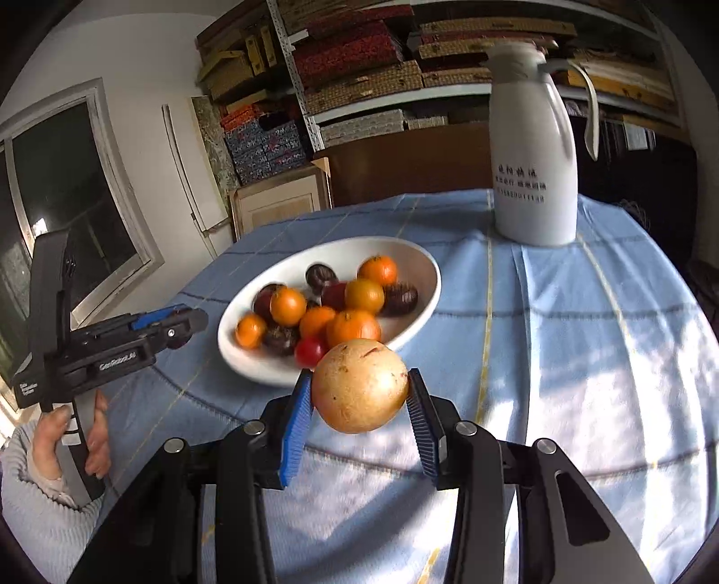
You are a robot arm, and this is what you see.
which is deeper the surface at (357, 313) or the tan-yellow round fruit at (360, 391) The surface at (357, 313).
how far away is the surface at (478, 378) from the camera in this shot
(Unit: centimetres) 20.4 cm.
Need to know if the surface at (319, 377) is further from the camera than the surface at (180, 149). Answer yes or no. No.
